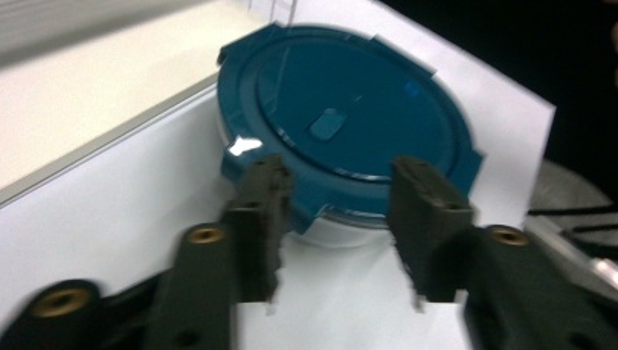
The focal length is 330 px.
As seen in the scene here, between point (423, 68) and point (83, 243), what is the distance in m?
0.227

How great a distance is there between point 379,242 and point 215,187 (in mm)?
110

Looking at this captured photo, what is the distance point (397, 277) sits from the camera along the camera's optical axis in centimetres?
20.3

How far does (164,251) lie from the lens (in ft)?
0.580

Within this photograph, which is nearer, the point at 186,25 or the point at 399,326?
the point at 399,326

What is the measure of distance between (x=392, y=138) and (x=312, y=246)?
0.080m

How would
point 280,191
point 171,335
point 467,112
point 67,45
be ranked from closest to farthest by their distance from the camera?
point 171,335 < point 280,191 < point 67,45 < point 467,112

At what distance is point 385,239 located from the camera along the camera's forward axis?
217 mm

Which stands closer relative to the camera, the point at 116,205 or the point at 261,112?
the point at 261,112

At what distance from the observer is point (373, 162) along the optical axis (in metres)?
0.158

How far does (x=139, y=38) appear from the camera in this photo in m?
0.248

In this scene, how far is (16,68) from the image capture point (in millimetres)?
203

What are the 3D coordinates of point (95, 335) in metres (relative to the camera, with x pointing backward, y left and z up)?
(-0.055, 0.036, -0.027)

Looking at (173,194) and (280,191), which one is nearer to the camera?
(280,191)

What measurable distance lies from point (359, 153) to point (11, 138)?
0.612 feet

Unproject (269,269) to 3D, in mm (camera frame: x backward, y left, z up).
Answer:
(-81, 10, -23)

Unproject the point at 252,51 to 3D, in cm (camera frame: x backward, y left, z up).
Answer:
(-18.7, 3.2, 7.0)

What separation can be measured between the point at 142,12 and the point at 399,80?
0.215 meters

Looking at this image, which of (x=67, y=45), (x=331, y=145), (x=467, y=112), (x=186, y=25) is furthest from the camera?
(x=467, y=112)

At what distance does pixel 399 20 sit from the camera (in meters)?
0.409

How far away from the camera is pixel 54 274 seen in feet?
0.516

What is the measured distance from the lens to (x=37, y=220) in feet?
0.554

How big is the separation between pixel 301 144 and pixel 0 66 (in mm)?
199
